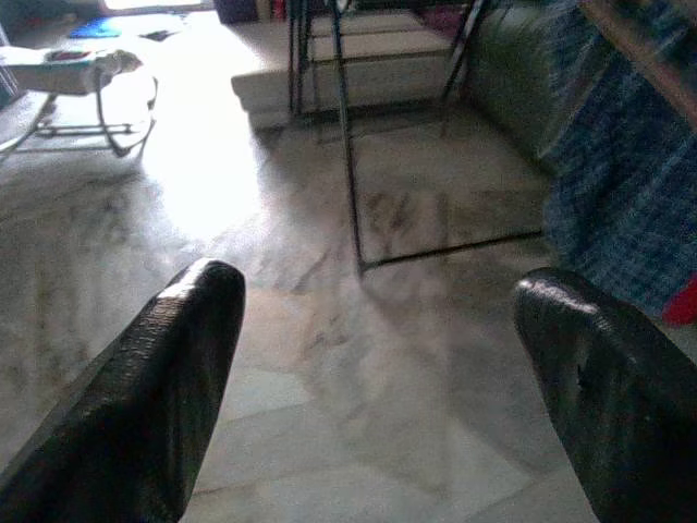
Q: does the point at (x=290, y=499) sit closer to the lens than the point at (x=366, y=239) does
Reply YES or NO.
A: YES
Q: In this photo, does the point at (x=221, y=208) lie less than 180 centimetres from the point the shot was taken from? Reply YES or NO.
A: YES
Q: Judge whether the point at (x=342, y=328) lies more than 40 centimetres away from the camera. Reply YES or NO.
A: YES
Q: I want to know how far the point at (x=530, y=289) is from the camera. Roughly is fine. Say it as you would aloud.
A: Ten centimetres
Q: Length of the straight line joining the point at (x=290, y=499) and the point at (x=154, y=189)? Roughly is fine. Say it as you would aloud.
A: Ninety-two centimetres
